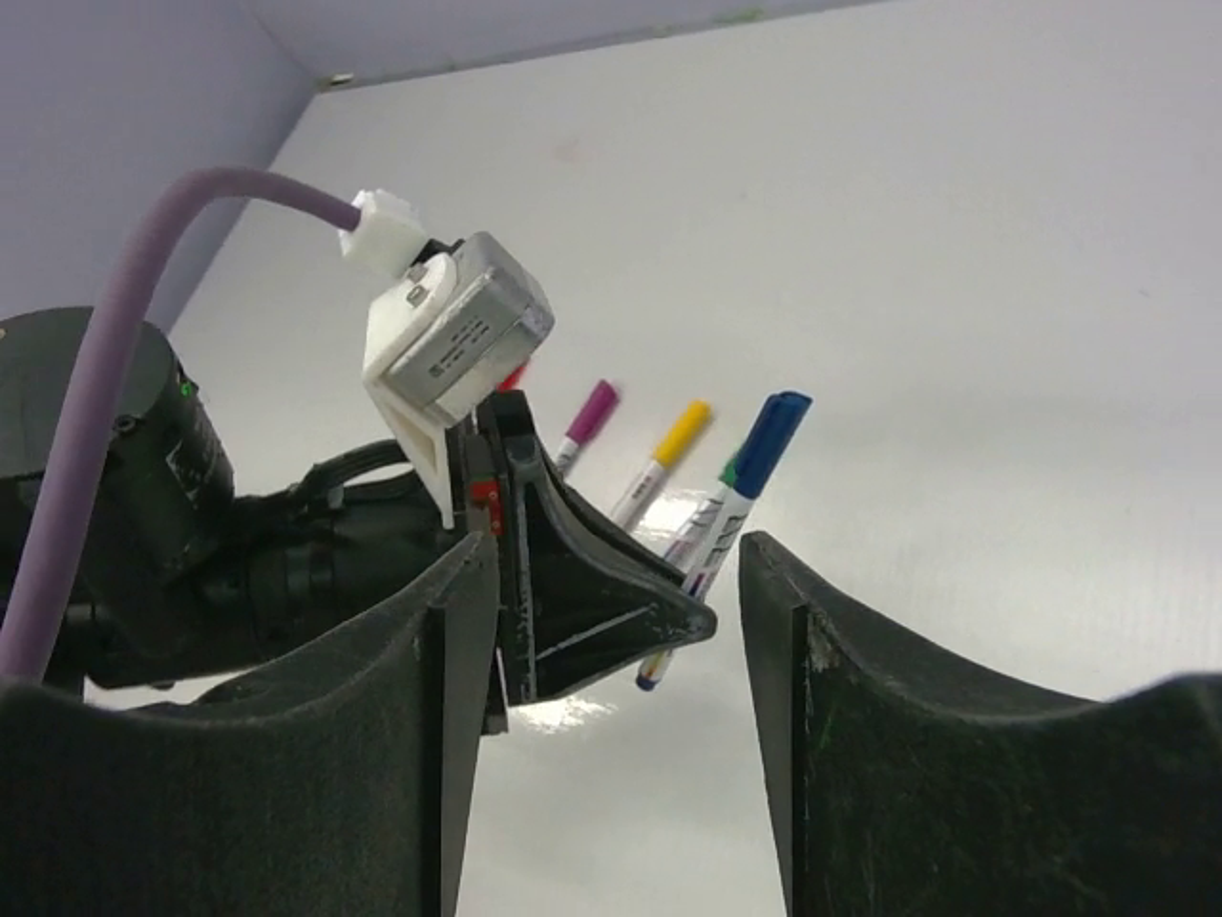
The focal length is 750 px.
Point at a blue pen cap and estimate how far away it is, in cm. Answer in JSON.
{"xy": [760, 444], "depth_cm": 25.3}
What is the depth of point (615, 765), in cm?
35.6
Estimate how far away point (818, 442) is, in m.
0.39
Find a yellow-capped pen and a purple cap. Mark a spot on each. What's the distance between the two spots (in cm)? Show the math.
Yellow-capped pen: at (690, 425), depth ~ 41.5 cm
Purple cap: at (600, 402), depth ~ 44.6 cm
Offset in the image plane ~ 5.3 cm
Depth offset = 44.6 - 41.5 = 3.1 cm
Total distance = sqrt(offset in the image plane**2 + depth offset**2) = sqrt(5.3**2 + 3.1**2) = 6.1 cm
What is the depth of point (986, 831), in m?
0.06
